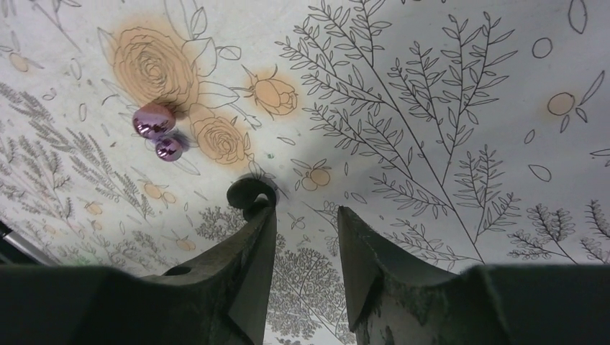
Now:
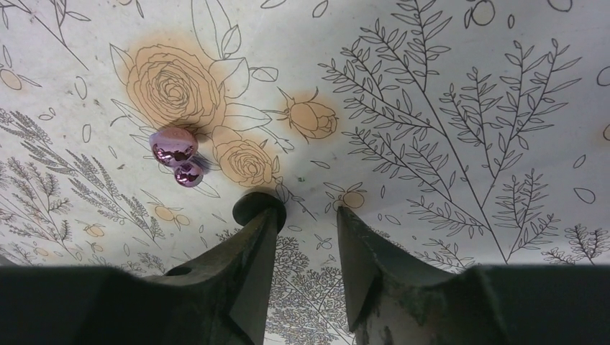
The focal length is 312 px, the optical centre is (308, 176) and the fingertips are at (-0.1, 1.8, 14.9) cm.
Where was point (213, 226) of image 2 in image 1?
[196, 203]
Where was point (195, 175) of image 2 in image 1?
[174, 150]
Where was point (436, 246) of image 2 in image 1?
[404, 227]
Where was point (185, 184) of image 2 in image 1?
[165, 158]
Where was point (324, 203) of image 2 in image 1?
[293, 180]
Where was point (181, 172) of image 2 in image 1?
[161, 147]
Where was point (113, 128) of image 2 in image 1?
[104, 107]
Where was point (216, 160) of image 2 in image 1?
[194, 137]
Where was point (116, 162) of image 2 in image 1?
[109, 140]
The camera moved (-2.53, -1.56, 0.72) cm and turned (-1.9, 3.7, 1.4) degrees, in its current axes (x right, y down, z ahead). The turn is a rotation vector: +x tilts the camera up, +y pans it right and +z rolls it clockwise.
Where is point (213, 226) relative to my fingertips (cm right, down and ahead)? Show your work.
Same point in image 1: (196, 203)
Lens distortion: small
With the camera's turn undone = (196, 203) rotated by (1.9, -3.7, -1.4) degrees = (174, 196)
Shift in x = 174 - 213 = -39 px
Pixels from centre = 174 - 308 = -134 px
Depth = (focal length × move right - pixels from centre × move ahead) / shift = (312 × (-2.53) - (-134) × 0.72) / (-39) = (-789.36 - (-96.48)) / (-39) = -692.88 / (-39) = 17.8 cm
Right of the camera = (x - centre x) × depth / focal length = (213 - 308) × 17.8 / 312 = -5.4 cm
Down from the camera = (y - centre y) × depth / focal length = (226 - 176) × 17.8 / 312 = 2.9 cm
Offset = (right, down, depth) - fingertips = (-5.4, 2.9, 17.8) - (-0.1, 1.8, 14.9) = (-5.3, 1.1, 2.9) cm
Between the fingers? no
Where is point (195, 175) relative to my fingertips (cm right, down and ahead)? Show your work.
Same point in image 1: (174, 150)
Lens distortion: small
With the camera's turn undone = (174, 150) rotated by (1.9, -3.7, -1.4) degrees = (148, 142)
Shift in x = 148 - 195 = -47 px
Pixels from centre = 148 - 308 = -160 px
Depth = (focal length × move right - pixels from centre × move ahead) / shift = (312 × (-2.53) - (-160) × 0.72) / (-47) = (-789.36 - (-115.2)) / (-47) = -674.16 / (-47) = 14.3 cm
Right of the camera = (x - centre x) × depth / focal length = (195 - 308) × 14.3 / 312 = -5.2 cm
Down from the camera = (y - centre y) × depth / focal length = (175 - 176) × 14.3 / 312 = 0.0 cm
Offset = (right, down, depth) - fingertips = (-5.2, 0.0, 14.3) - (-0.1, 1.8, 14.9) = (-5.1, -1.8, -0.6) cm
Between the fingers? no
